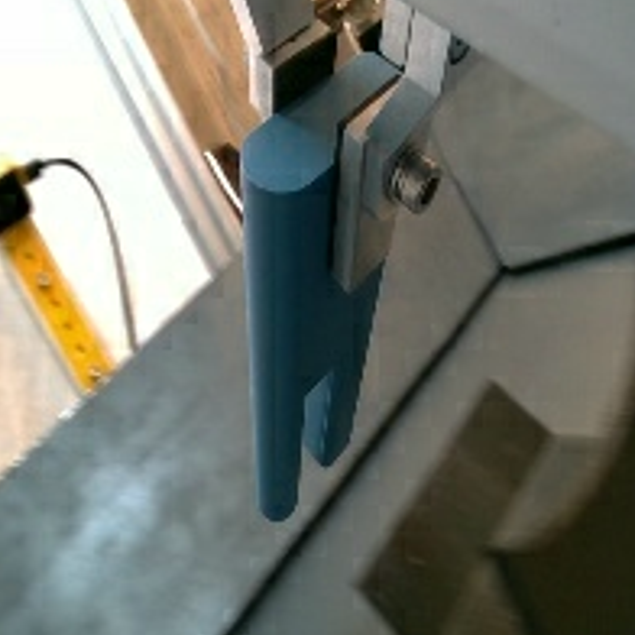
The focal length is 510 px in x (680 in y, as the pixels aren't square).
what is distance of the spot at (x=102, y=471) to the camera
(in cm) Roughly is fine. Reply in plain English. That's 38 cm.
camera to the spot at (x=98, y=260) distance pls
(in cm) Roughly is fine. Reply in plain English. The camera is 53 cm from the spot at (x=98, y=260).
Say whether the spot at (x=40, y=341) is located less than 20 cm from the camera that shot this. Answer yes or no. no
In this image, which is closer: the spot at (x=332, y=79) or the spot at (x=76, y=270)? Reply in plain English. That's the spot at (x=332, y=79).
